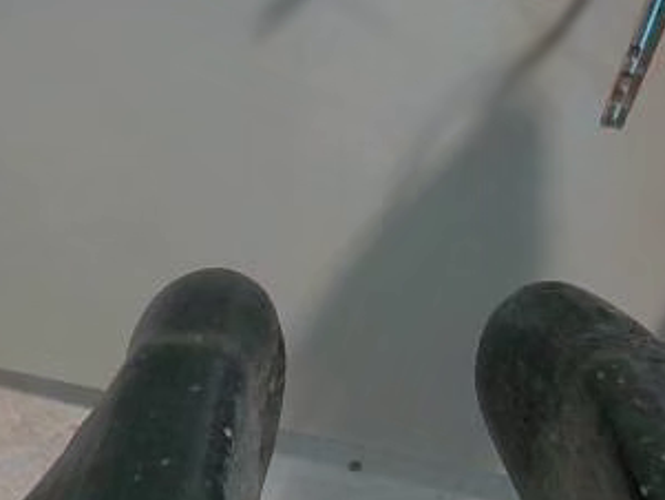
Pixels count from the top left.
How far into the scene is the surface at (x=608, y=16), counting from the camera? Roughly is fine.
Around 231 mm.
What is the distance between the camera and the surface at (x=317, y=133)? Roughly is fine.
235 mm or so.
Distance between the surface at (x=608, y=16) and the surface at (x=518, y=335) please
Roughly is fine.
The distance is about 160 mm.
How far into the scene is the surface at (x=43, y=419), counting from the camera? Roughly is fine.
The surface at (x=43, y=419) sits about 258 mm away.
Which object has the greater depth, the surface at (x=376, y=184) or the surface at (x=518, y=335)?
The surface at (x=376, y=184), I'd say.
